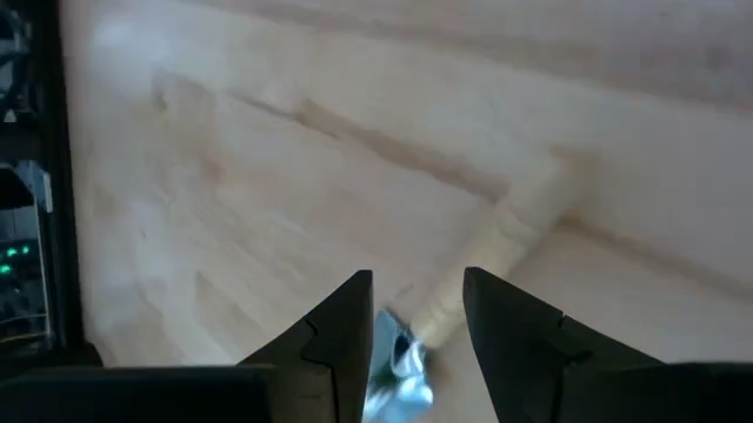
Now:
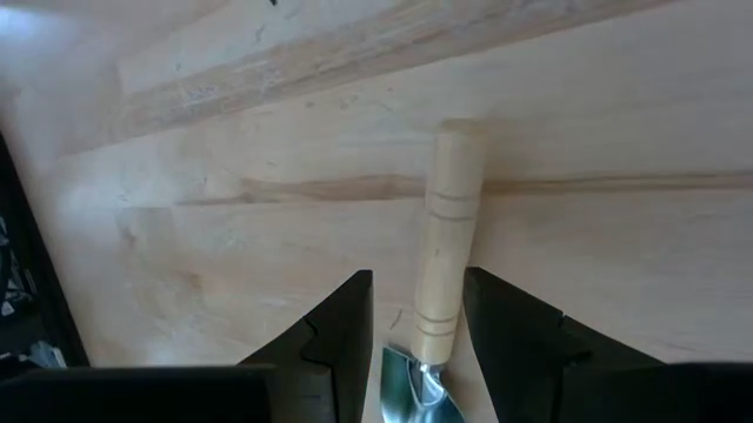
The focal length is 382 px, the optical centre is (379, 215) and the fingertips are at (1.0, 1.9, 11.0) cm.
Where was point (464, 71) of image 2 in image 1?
[589, 99]
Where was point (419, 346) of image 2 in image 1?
[421, 326]
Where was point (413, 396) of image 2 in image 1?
[391, 365]
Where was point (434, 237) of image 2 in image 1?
[488, 246]
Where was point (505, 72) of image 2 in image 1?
[630, 119]
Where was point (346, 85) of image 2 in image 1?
[460, 57]
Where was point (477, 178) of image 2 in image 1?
[557, 210]
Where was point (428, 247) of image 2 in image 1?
[477, 250]
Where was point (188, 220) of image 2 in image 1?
[232, 113]
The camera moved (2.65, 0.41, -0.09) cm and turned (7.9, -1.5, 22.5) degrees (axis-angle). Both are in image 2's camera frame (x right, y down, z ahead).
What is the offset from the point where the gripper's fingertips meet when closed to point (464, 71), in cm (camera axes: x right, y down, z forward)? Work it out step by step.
In image 1: (589, 99)
Lens distortion: small
Corrected for the turn = (589, 99) rotated by (-7.9, 1.5, -22.5) degrees = (543, 82)
Shift in x = 543 - 464 = 79 px
Pixels from centre = 543 - 379 = 164 px
Depth = (focal length * move right - pixels from centre * move ahead) / shift = (382 * 2.65 - 164 * (-0.09)) / 79 = (1012.3 - (-14.76)) / 79 = 1027.06 / 79 = 13.0 cm
Right of the camera = (x - centre x) * depth / focal length = (464 - 379) * 13.0 / 382 = 2.9 cm
Down from the camera = (y - centre y) * depth / focal length = (71 - 215) * 13.0 / 382 = -4.9 cm
Offset = (right, down, depth) - fingertips = (2.9, -4.9, 13.0) - (1.0, 1.9, 11.0) = (1.9, -6.8, 2.0) cm
Would closing now pinch that exact spot? no
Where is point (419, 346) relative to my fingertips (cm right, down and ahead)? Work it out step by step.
In image 1: (421, 326)
Lens distortion: small
Corrected for the turn = (421, 326) rotated by (-7.9, 1.5, -22.5) degrees = (485, 357)
Shift in x = 485 - 419 = 66 px
Pixels from centre = 485 - 379 = 106 px
Depth = (focal length * move right - pixels from centre * move ahead) / shift = (382 * 2.65 - 106 * (-0.09)) / 66 = (1012.3 - (-9.54)) / 66 = 1021.84 / 66 = 15.5 cm
Right of the camera = (x - centre x) * depth / focal length = (419 - 379) * 15.5 / 382 = 1.6 cm
Down from the camera = (y - centre y) * depth / focal length = (346 - 215) * 15.5 / 382 = 5.3 cm
Offset = (right, down, depth) - fingertips = (1.6, 5.3, 15.5) - (1.0, 1.9, 11.0) = (0.6, 3.4, 4.5) cm
Would closing now pinch that exact spot? no
